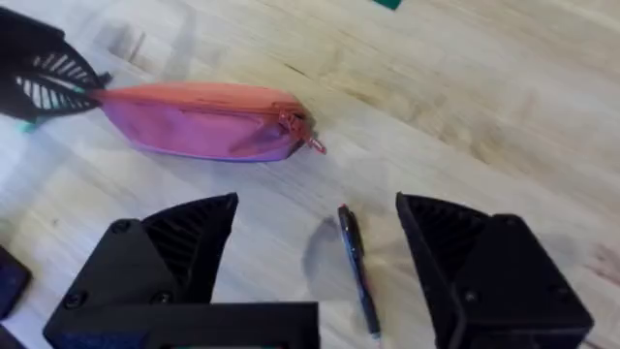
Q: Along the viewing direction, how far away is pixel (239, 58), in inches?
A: 17.2 in
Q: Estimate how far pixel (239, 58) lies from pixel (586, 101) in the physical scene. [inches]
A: 14.9 in
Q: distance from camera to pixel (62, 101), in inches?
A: 13.3 in
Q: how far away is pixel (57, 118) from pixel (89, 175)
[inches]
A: 3.9 in
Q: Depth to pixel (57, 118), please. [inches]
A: 18.7 in
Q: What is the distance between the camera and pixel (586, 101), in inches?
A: 13.9 in
